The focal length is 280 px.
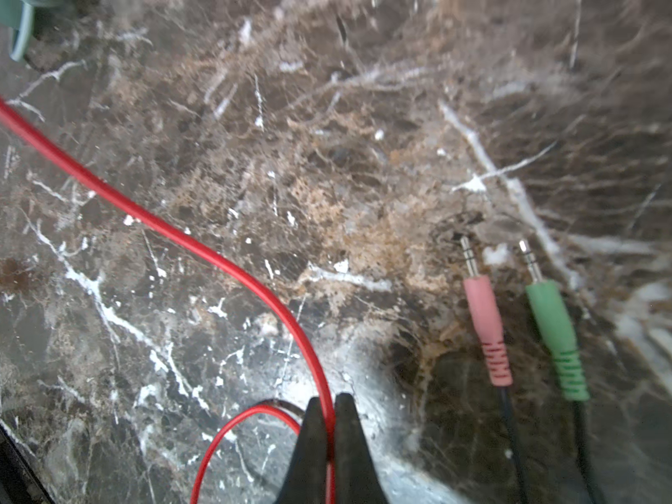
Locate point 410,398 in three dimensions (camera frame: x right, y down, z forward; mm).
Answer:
(29, 54, 113)

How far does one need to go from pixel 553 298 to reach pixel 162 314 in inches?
8.09

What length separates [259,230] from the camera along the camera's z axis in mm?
154

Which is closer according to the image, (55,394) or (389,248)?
(389,248)

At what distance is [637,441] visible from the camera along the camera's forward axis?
85mm

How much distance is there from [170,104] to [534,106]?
0.717 feet

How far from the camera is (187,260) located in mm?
177

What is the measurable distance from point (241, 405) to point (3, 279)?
1.159 feet

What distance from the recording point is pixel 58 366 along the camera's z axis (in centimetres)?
23.6

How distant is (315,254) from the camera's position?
0.137 meters

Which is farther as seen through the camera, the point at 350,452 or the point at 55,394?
the point at 55,394

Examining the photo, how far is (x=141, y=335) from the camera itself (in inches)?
7.49

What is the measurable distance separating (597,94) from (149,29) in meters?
0.288

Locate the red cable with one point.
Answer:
(148, 219)

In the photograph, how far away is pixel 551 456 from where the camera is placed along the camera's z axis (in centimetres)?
9.3

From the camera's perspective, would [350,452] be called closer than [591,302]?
Yes

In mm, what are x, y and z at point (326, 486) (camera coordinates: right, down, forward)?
(-2, 50, 65)

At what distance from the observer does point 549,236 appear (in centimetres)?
9.8
